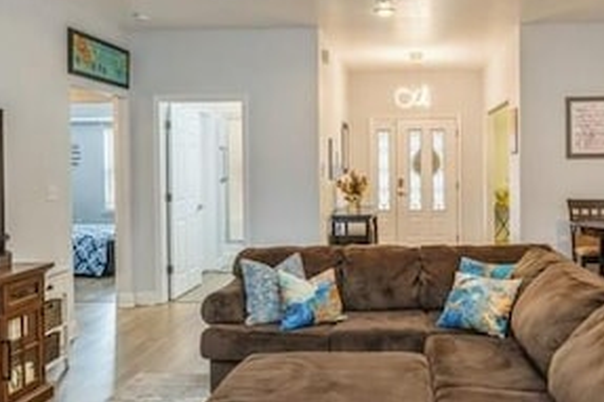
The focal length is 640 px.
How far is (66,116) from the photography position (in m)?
5.12

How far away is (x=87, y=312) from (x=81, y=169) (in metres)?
4.70

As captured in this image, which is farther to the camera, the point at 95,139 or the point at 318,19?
the point at 95,139

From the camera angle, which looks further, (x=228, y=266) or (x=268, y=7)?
(x=228, y=266)

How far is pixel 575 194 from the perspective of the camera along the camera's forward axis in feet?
18.7

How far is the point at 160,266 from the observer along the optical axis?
20.9 ft

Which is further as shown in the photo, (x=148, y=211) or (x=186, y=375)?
(x=148, y=211)

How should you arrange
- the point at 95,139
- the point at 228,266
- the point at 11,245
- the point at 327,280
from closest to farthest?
1. the point at 327,280
2. the point at 11,245
3. the point at 228,266
4. the point at 95,139

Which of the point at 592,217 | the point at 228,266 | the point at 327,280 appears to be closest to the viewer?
the point at 327,280

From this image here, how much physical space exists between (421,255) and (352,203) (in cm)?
267

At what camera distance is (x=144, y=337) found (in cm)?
521

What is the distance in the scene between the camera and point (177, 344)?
16.4 feet

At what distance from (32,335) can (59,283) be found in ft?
3.52

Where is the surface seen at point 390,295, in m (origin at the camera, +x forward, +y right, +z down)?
(3.92, 0.56, 0.58)

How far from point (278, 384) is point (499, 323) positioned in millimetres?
1264

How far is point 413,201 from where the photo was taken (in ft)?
30.6

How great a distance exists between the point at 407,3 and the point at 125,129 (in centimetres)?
295

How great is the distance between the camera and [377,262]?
3.99 meters

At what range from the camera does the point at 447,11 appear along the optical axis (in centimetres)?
524

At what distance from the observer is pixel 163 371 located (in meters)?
4.33

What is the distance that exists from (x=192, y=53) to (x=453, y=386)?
4553 mm

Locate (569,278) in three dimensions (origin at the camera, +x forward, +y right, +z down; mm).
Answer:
(2855, 1241, 361)

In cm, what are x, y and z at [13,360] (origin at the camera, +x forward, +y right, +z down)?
(369, -150, 84)
